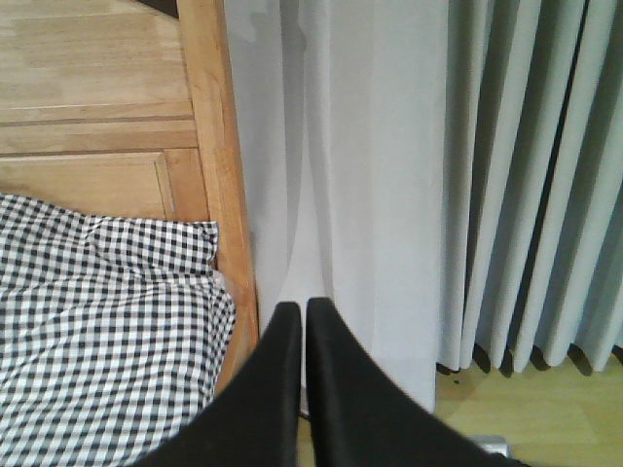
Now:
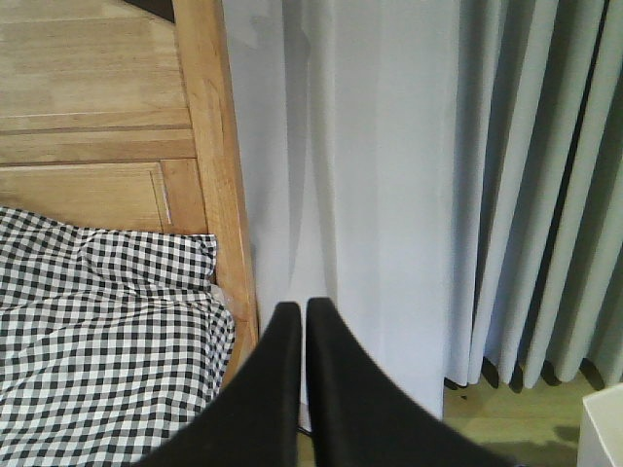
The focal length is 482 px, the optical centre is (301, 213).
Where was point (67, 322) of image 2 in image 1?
[77, 302]
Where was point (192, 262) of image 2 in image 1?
[194, 248]
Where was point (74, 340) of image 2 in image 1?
[83, 318]
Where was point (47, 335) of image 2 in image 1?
[57, 314]
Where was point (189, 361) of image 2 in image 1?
[193, 338]
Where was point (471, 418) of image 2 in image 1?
[463, 402]
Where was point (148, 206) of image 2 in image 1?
[152, 195]
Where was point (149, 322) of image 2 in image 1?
[154, 302]
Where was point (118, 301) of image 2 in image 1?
[124, 283]
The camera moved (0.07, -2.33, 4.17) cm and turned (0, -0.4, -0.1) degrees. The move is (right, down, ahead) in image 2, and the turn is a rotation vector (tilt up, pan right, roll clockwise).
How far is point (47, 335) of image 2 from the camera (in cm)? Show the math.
In image 1: (57, 314)
Lens distortion: small
With the camera's turn undone = (57, 314) rotated by (0, 0.4, 0.1) degrees = (61, 313)
Disparity in y = 313 - 335 = -22 px
Pixels from centre = 313 - 213 = 100 px
Depth = (focal length * move down - pixels from centre * move ahead) / disparity = (482 * (-2.33) - 100 * 4.17) / (-22) = (-1123.06 - 417) / (-22) = -1540.06 / (-22) = 70.0 cm
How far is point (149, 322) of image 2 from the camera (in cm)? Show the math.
In image 1: (154, 302)
Lens distortion: small
With the camera's turn undone = (154, 302) rotated by (0, 0.4, 0.1) degrees = (158, 302)
Disparity in y = 302 - 322 = -20 px
Pixels from centre = 302 - 213 = 89 px
Depth = (focal length * move down - pixels from centre * move ahead) / disparity = (482 * (-2.33) - 89 * 4.17) / (-20) = (-1123.06 - 371.13) / (-20) = -1494.19 / (-20) = 74.7 cm
